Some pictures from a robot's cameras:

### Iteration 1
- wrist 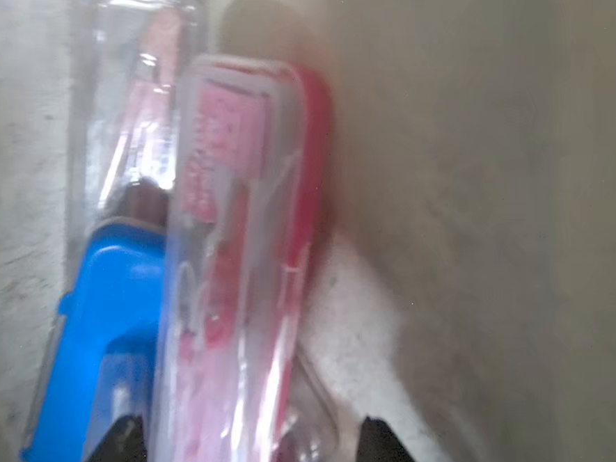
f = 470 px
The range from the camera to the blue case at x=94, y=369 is 16.4 cm.
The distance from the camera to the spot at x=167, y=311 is 12.7 cm.

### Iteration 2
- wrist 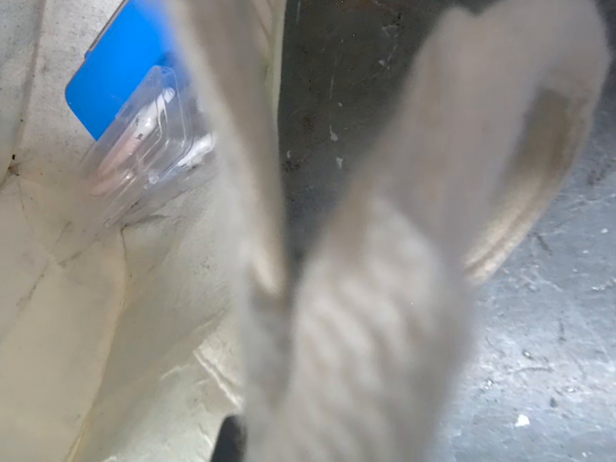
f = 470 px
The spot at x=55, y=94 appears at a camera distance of 27.5 cm.
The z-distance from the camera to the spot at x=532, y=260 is 19.9 cm.

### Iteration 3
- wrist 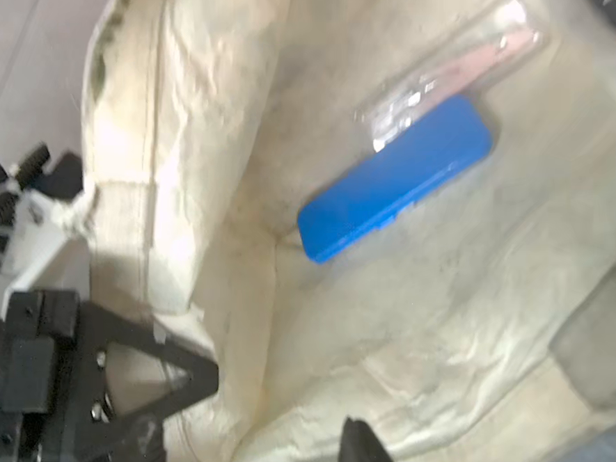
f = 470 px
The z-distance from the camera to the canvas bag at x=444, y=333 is 27.7 cm.
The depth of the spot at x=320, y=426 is 27.1 cm.
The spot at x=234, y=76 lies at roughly 21.6 cm from the camera.

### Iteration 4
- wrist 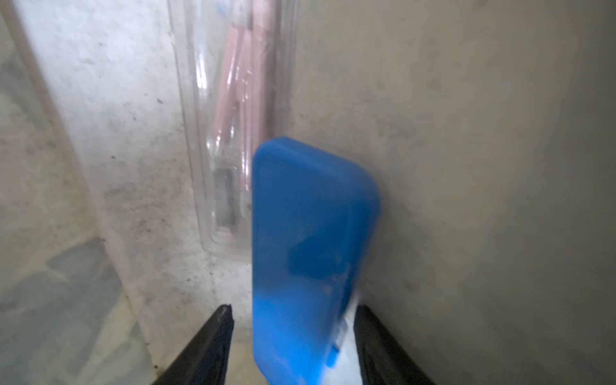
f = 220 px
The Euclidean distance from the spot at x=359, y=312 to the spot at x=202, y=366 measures 6.0 cm.
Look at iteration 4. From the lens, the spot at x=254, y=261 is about 9.7 cm away.
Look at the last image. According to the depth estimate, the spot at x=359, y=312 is 9.0 cm from the camera.
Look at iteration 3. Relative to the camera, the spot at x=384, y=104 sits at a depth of 35.7 cm.
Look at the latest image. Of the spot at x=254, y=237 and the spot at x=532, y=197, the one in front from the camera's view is the spot at x=532, y=197.
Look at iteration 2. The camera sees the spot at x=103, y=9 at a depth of 24.9 cm.
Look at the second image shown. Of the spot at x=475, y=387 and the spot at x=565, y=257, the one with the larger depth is the spot at x=475, y=387.
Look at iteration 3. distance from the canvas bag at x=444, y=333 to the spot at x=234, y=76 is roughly 17.4 cm
